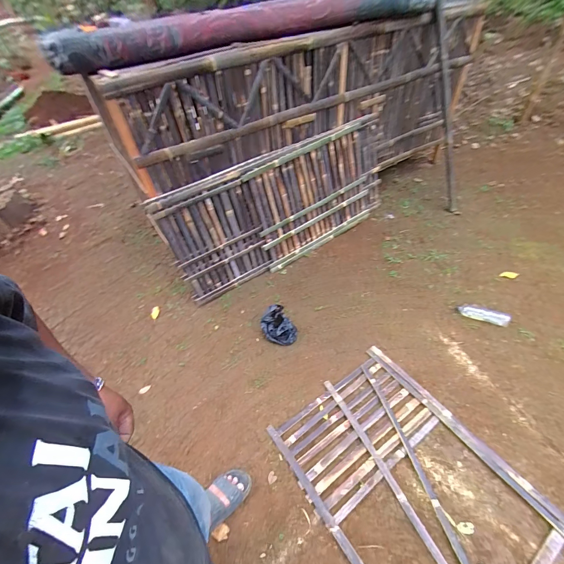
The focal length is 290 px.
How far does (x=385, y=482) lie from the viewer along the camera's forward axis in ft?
3.55

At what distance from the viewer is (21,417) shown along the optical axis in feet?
0.55

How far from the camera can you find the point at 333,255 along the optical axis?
1941mm

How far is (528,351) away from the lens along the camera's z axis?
1.40 m

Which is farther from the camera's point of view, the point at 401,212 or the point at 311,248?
the point at 401,212

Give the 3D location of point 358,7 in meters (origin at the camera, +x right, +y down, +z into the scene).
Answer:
(0.406, -1.462, 1.541)

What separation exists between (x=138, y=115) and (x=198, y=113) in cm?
28.4

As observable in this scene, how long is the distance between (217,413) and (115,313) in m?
0.99

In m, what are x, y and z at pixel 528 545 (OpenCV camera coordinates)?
(0.796, 0.853, 0.935)

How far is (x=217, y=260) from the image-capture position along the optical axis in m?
1.73

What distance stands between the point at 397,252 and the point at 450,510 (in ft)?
4.51

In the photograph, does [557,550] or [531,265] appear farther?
[531,265]

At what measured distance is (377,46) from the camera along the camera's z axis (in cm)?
169.0

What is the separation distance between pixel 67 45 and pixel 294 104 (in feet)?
3.90

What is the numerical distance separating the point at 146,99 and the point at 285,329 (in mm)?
1291

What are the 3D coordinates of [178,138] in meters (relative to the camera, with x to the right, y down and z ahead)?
(-0.566, -0.780, 1.577)

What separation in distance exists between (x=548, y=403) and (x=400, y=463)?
28.48 inches

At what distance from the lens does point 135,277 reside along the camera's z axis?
2.06 m

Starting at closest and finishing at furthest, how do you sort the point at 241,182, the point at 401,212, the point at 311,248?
the point at 241,182, the point at 311,248, the point at 401,212

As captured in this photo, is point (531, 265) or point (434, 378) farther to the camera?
point (531, 265)

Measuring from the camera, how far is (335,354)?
1.47 m

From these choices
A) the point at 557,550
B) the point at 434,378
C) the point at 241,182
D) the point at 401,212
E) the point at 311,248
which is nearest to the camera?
the point at 557,550

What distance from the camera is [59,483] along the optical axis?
0.17 m
